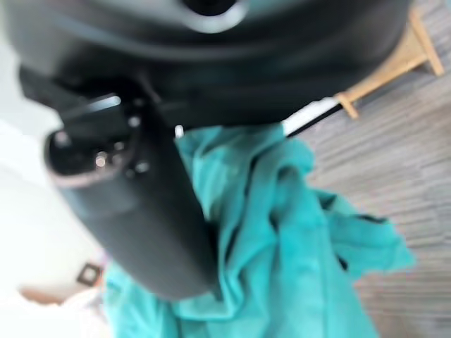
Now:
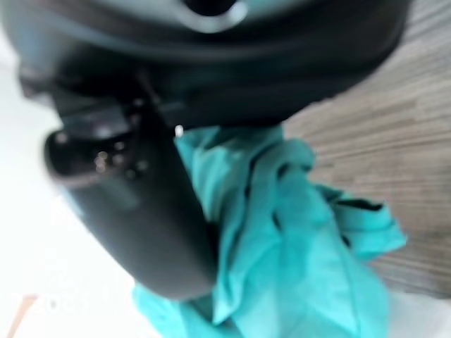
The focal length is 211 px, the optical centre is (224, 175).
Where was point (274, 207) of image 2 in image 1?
moved
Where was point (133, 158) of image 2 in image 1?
on the gripper
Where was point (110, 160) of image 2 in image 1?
on the gripper
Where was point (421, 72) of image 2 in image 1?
[363, 188]
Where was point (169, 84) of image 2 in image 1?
on the gripper
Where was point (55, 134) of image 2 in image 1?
on the gripper
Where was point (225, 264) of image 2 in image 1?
moved
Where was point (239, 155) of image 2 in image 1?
moved
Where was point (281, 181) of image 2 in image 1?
moved
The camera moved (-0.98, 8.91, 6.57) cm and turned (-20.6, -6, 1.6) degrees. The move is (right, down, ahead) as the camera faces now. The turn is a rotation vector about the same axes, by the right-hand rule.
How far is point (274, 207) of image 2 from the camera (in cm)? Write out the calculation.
Same point in image 1: it moved, so can't triangulate
Depth ≈ 9.1 cm
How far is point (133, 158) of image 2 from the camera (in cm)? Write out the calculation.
Same point in image 1: it moves with the camera, so can't triangulate
Depth ≈ 6.1 cm
